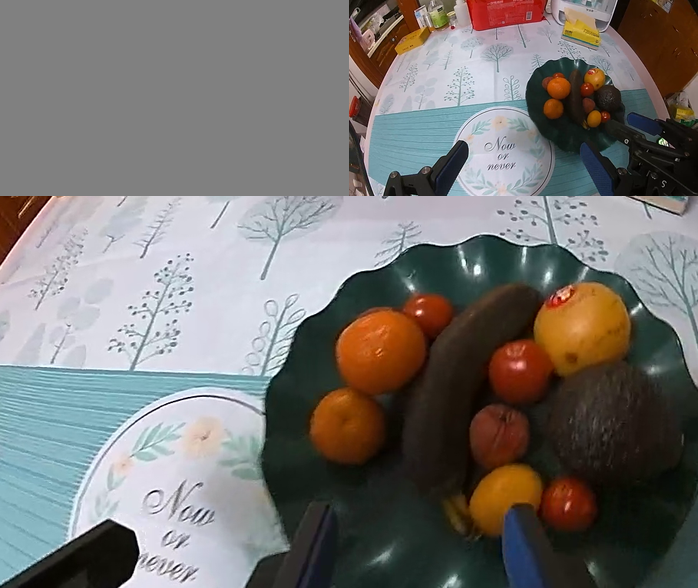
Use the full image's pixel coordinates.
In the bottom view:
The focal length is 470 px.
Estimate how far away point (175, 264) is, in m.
0.38
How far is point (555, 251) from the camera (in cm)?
28.1
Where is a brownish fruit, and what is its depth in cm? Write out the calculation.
Location: (496, 436)
Endpoints: (469, 439), (529, 439)
Apparent size = 529 - 469 = 60 px
True size ~ 2.9 cm
Depth = focal length * true size / apparent size = 470 * 2.9 / 60 = 22.7 cm
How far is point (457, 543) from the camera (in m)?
0.22
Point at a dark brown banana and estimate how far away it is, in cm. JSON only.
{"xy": [456, 395], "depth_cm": 22.9}
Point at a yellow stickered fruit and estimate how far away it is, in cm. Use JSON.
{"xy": [581, 326], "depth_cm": 22.3}
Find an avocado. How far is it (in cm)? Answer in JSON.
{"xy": [614, 421], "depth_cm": 19.1}
